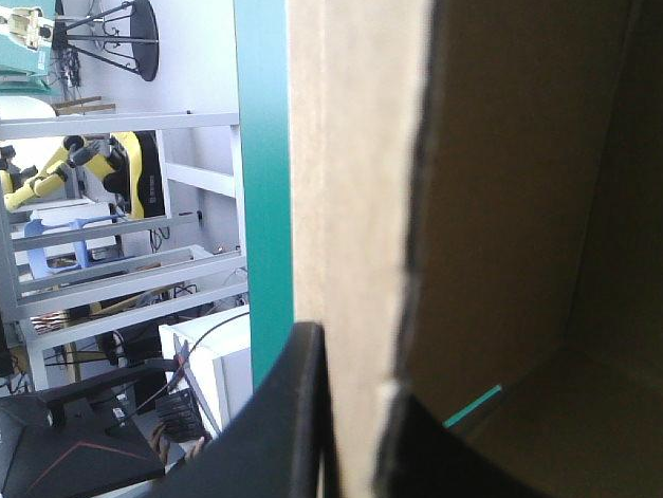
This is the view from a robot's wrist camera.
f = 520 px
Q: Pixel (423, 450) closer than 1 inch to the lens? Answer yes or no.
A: No.
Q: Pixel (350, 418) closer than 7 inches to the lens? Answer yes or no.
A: Yes.
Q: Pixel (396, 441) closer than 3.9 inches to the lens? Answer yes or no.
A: Yes.
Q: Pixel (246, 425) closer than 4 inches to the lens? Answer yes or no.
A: Yes.
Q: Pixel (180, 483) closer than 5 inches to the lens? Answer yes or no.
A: Yes.
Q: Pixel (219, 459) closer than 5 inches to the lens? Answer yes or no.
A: Yes.
